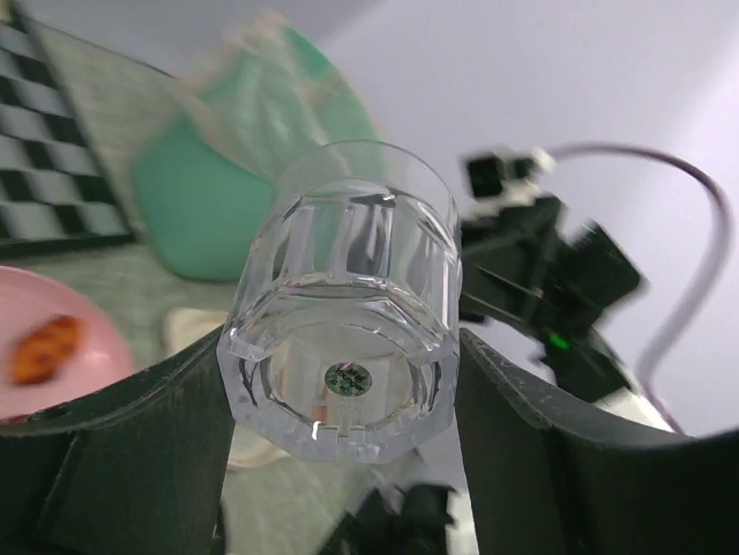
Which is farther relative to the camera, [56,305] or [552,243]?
[56,305]

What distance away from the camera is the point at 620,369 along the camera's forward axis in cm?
41.4

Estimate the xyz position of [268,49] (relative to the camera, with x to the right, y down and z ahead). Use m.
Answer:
(-0.092, -0.213, 0.413)

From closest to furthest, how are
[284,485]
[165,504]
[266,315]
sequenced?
[165,504]
[266,315]
[284,485]

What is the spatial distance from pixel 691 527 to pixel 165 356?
516 millimetres

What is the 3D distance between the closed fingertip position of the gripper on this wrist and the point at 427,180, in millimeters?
59

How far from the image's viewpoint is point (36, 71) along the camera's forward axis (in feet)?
1.589

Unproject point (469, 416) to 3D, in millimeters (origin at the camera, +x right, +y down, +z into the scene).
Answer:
(26, 35, 115)

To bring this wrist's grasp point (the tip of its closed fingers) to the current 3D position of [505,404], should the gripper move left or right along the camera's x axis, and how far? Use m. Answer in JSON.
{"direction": "right", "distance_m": 0.032}

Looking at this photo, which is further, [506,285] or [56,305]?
[56,305]

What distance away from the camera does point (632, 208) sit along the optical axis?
690mm

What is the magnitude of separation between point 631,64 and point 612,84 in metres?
0.035

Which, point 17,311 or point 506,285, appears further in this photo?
point 17,311

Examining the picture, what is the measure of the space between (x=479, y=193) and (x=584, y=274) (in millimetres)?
111

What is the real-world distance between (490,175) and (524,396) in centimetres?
32.7

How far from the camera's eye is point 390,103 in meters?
0.793

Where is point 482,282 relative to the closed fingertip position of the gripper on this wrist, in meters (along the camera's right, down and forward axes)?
(0.081, -0.016, 0.147)

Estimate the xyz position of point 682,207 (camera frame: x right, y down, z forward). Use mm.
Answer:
(470, -109, 667)

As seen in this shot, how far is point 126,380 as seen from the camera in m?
0.096

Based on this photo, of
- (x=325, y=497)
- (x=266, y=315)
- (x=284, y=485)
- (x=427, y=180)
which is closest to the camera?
(x=266, y=315)

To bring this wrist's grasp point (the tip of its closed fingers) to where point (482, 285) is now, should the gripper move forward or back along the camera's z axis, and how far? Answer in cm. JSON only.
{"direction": "forward", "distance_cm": 14.7}

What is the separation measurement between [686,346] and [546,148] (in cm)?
37.8

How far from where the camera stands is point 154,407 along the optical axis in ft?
0.267

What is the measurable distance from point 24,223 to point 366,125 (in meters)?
0.406

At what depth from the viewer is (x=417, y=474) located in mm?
859

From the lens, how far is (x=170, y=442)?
87 millimetres

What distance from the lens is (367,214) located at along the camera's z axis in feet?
0.426
